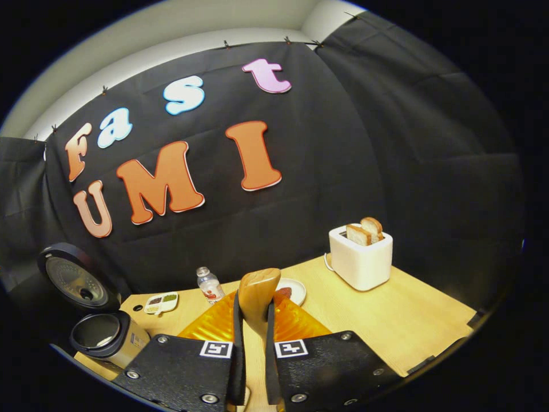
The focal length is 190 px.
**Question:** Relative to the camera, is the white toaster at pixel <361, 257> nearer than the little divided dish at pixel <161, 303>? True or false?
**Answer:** True.

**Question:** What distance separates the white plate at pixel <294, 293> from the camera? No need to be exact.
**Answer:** The image puts the white plate at pixel <294, 293> at a depth of 515mm.

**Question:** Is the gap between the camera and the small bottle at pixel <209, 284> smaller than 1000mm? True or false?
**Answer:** True.

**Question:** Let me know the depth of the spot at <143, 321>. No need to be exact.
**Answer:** Seen from the camera, the spot at <143, 321> lies at a depth of 422mm.

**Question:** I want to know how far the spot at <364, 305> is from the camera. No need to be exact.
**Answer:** In camera coordinates, the spot at <364, 305> has a depth of 367mm.

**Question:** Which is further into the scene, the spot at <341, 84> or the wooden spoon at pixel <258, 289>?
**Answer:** Checking the spot at <341, 84> against the wooden spoon at pixel <258, 289>, the farther from the camera turns out to be the spot at <341, 84>.

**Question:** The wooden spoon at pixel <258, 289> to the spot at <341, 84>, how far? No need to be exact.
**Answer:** Taking depth into account, the wooden spoon at pixel <258, 289> and the spot at <341, 84> are 1055mm apart.

